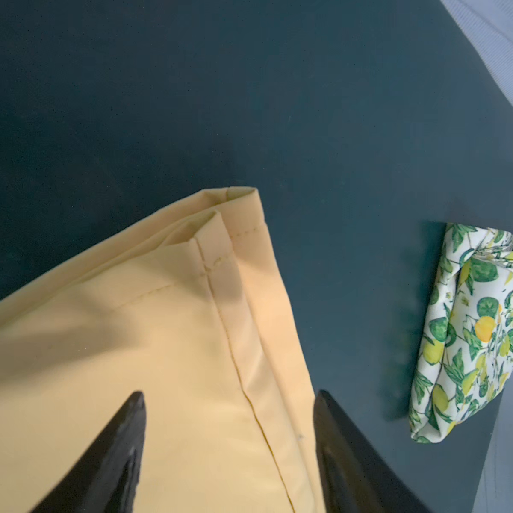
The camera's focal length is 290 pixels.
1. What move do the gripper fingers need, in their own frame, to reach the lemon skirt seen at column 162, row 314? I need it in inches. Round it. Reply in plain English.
The move that takes the tool tip to the lemon skirt seen at column 162, row 314, in its own frame, is 1 in left, 1 in up and 1 in forward.
